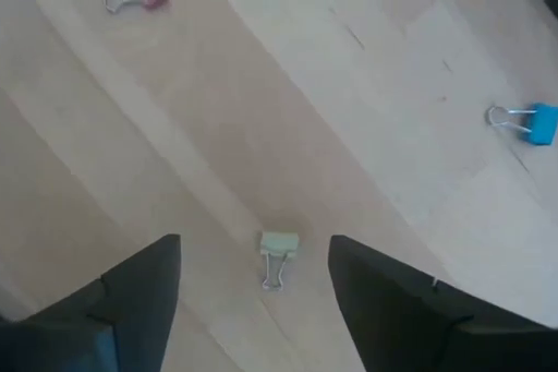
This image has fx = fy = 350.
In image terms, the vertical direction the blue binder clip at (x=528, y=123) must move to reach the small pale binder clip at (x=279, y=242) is down.
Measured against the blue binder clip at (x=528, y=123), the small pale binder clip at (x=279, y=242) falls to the left in the image.
